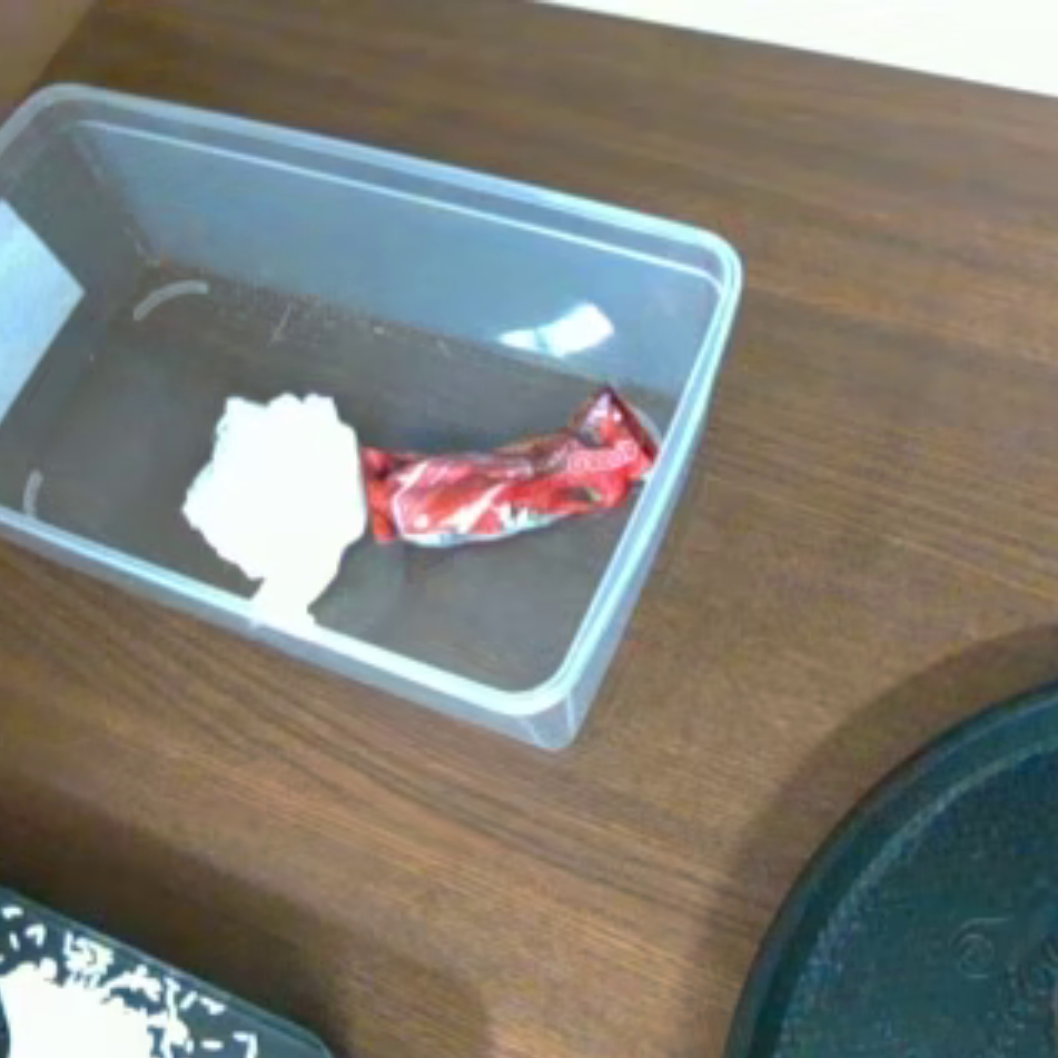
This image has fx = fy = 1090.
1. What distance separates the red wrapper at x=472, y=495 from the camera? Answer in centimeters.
43.2 cm
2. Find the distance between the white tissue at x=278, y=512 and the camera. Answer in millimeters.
444 mm
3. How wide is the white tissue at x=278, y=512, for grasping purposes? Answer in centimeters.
7.3 cm
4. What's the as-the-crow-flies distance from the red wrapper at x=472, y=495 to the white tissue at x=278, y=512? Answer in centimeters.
8.1 cm
